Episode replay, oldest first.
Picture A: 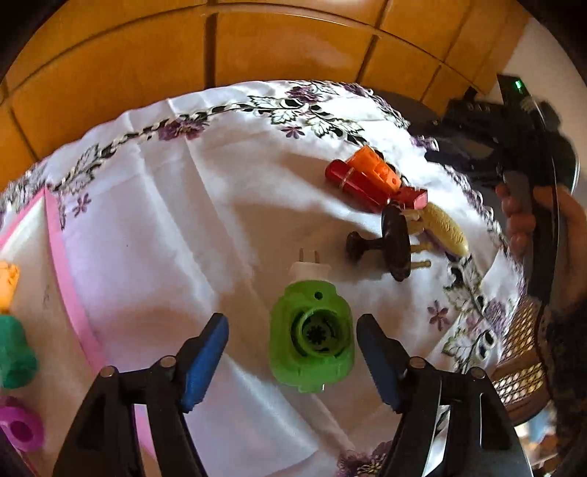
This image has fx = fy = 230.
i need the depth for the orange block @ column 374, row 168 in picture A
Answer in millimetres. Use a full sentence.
The camera's distance to the orange block @ column 374, row 168 in picture A comes out to 211 mm.
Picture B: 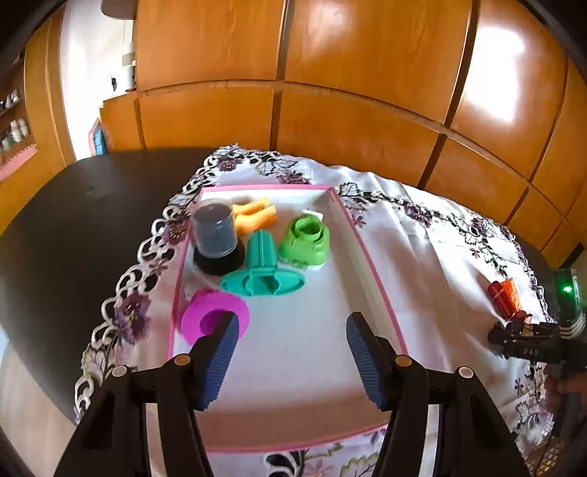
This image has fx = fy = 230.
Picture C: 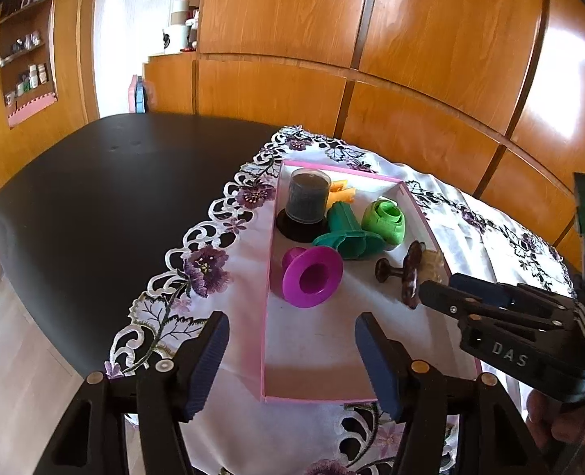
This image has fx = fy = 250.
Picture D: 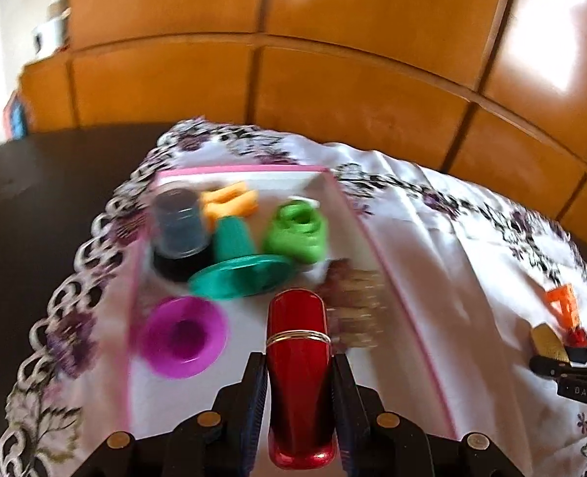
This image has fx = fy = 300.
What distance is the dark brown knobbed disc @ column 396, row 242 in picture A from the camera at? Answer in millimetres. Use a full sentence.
The dark brown knobbed disc @ column 396, row 242 in picture A sits 153 mm from the camera.
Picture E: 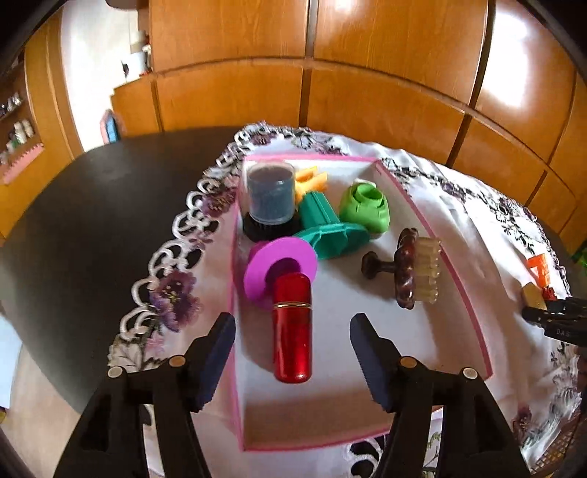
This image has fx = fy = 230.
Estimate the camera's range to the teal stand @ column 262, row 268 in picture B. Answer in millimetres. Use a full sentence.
From the look of it, the teal stand @ column 262, row 268 in picture B is 197 mm from the camera.
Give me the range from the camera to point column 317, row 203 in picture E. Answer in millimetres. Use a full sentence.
The range from the camera to point column 317, row 203 in picture E is 203 mm.
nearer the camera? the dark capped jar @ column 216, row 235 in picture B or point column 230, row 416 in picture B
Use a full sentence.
Between the dark capped jar @ column 216, row 235 in picture B and point column 230, row 416 in picture B, the one more in the foreground is point column 230, row 416 in picture B.
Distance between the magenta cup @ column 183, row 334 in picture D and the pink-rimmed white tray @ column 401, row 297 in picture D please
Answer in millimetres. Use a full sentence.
The vector from the magenta cup @ column 183, row 334 in picture D to the pink-rimmed white tray @ column 401, row 297 in picture D has a length of 156 mm.
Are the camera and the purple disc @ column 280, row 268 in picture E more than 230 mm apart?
nope
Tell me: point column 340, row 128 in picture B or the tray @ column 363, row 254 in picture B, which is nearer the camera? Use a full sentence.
Checking point column 340, row 128 in picture B against the tray @ column 363, row 254 in picture B, the one with less depth is the tray @ column 363, row 254 in picture B.
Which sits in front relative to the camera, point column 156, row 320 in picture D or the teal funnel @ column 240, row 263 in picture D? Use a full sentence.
Of point column 156, row 320 in picture D and the teal funnel @ column 240, row 263 in picture D, the lower depth value goes to point column 156, row 320 in picture D.
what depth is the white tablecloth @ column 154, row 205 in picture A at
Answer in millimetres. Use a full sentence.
The depth of the white tablecloth @ column 154, row 205 in picture A is 173 mm.
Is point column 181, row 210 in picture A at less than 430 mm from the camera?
yep
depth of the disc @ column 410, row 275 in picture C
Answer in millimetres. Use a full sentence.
In camera coordinates, the disc @ column 410, row 275 in picture C has a depth of 203 mm.
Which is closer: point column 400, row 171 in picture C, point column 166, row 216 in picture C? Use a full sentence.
Comparing how far point column 400, row 171 in picture C and point column 166, row 216 in picture C are from the camera, the nearer is point column 166, row 216 in picture C.
